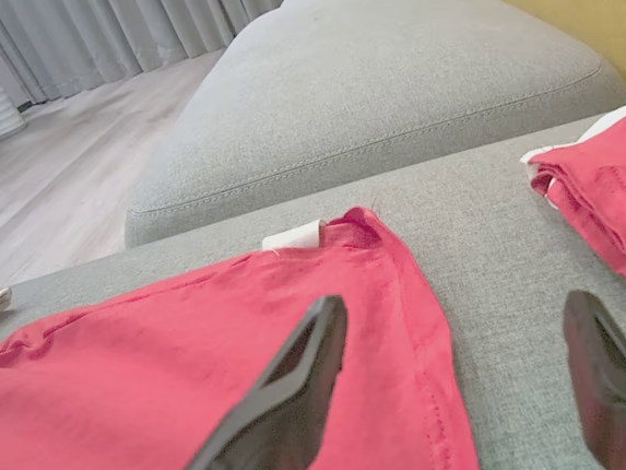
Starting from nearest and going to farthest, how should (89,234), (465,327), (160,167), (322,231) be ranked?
(465,327)
(322,231)
(160,167)
(89,234)

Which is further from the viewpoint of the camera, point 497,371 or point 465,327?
point 465,327

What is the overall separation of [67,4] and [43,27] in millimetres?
214

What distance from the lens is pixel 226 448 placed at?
0.253 ft

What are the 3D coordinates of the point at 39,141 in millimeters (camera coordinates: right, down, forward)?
(-1221, -423, 2850)

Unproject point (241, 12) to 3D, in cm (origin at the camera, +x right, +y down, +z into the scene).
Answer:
(-40.4, -134.3, 352.8)

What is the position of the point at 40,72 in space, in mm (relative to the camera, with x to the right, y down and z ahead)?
(-1627, -990, 3827)

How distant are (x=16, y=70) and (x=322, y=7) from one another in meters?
3.265

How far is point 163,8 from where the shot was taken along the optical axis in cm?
356.7

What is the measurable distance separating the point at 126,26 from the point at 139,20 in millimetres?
92

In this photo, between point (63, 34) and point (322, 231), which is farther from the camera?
point (63, 34)

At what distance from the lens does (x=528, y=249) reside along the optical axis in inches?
8.54

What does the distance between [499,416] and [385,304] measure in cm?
6.8

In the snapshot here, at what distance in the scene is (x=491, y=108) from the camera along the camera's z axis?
0.508m

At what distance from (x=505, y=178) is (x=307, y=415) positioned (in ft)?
0.771

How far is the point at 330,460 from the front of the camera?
16.0 cm

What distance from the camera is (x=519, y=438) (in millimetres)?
145

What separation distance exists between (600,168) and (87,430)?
0.208 metres

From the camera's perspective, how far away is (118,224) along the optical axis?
61.39 inches

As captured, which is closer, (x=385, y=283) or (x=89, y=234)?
(x=385, y=283)

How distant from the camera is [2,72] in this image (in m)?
3.762

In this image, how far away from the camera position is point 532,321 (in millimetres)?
181

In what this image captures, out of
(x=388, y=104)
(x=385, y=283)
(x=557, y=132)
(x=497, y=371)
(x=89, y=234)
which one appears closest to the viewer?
(x=497, y=371)
